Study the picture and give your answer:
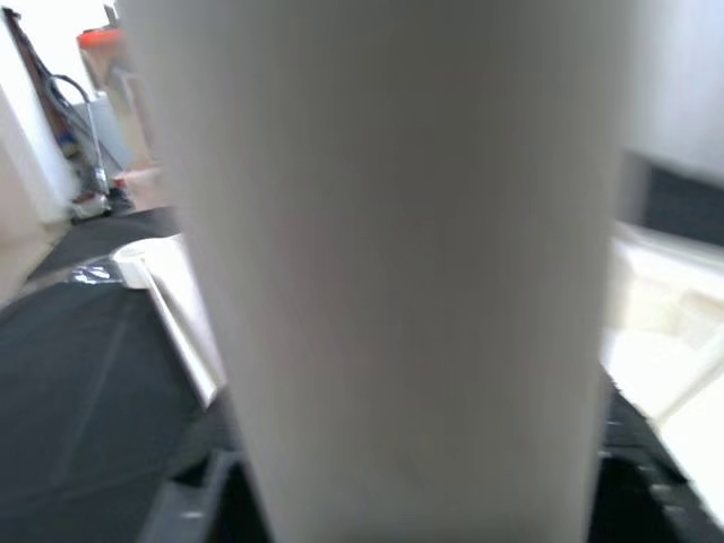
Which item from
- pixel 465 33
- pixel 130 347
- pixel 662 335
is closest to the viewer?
pixel 465 33

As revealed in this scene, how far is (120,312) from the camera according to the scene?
0.397 metres

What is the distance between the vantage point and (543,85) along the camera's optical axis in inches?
1.56

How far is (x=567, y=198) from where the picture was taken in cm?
4.3

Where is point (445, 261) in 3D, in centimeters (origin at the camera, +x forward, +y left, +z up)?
(4.5, -0.8, 0.1)

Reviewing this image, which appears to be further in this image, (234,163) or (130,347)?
(130,347)

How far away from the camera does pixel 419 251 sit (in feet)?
0.147

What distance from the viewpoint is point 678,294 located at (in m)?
0.274

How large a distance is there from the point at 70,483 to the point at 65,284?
0.956ft

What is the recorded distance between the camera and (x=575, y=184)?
0.043 meters

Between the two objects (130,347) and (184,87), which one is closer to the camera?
(184,87)

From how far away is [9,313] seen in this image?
1.405 feet

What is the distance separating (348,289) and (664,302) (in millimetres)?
287

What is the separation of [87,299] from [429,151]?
47.3cm

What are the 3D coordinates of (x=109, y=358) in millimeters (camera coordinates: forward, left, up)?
(338, 188, -67)

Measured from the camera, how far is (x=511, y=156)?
0.136 feet

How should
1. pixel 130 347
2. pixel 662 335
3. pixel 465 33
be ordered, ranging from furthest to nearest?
pixel 130 347 → pixel 662 335 → pixel 465 33

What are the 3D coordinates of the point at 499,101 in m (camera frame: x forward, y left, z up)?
(0.040, -0.012, 0.015)

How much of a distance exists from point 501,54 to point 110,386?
0.338 metres

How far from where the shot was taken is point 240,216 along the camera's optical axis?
4.6 cm
